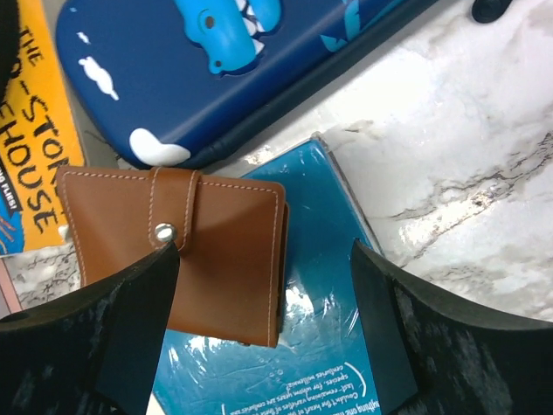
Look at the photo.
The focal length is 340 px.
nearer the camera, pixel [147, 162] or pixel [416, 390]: Pixel [416, 390].
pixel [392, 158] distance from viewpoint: 17.0 centimeters.
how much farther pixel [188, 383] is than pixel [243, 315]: 3.0 centimeters.
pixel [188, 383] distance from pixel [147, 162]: 12.3 centimeters.
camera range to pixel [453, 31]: 15.5 centimeters.
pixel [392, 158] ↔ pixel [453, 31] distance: 6.2 centimeters.
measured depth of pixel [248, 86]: 14.0 centimeters.
